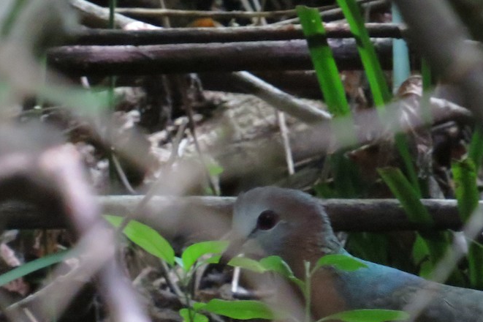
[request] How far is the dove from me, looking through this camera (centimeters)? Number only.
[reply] 91.9
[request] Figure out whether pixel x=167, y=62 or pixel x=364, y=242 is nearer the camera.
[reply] pixel x=167, y=62
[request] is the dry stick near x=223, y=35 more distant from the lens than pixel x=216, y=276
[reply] no
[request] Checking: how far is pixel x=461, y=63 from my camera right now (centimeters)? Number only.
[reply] 50.3
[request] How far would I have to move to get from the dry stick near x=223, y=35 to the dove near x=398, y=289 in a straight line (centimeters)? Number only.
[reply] 18.4
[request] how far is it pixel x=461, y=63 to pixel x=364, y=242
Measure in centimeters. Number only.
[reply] 51.2
